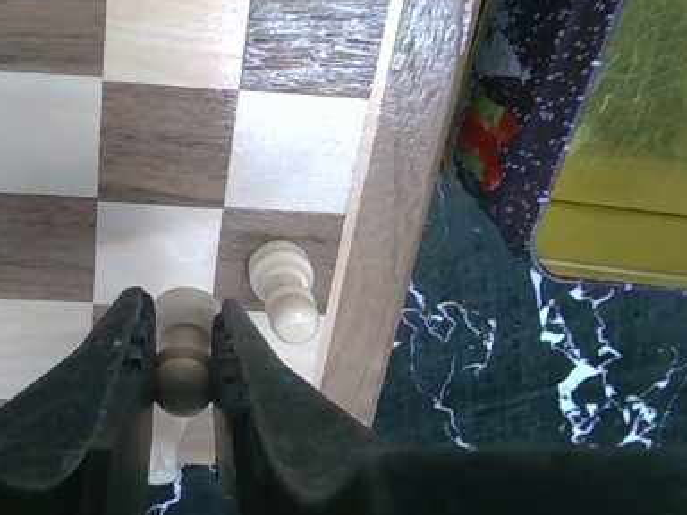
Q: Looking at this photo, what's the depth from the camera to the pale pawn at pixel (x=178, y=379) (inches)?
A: 4.9
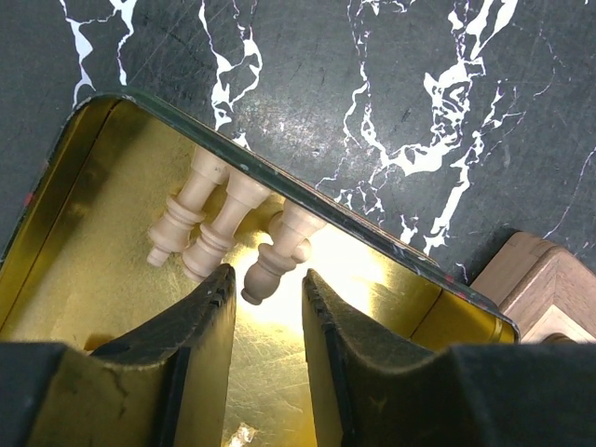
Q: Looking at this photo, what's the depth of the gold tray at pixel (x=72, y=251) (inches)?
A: 6.2
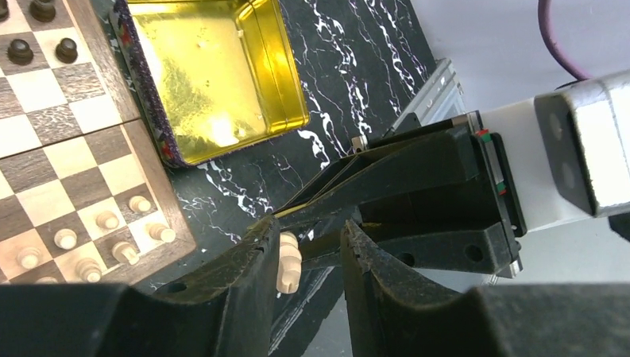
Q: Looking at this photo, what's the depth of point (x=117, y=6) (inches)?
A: 11.9
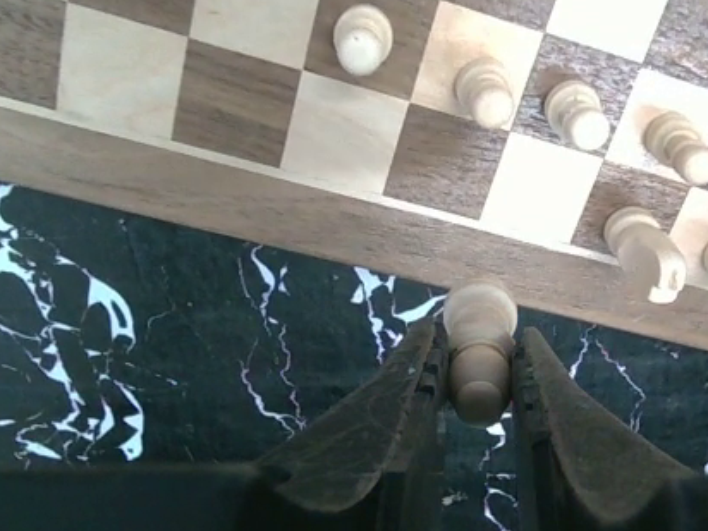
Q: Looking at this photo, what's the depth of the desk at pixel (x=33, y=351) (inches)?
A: 11.2
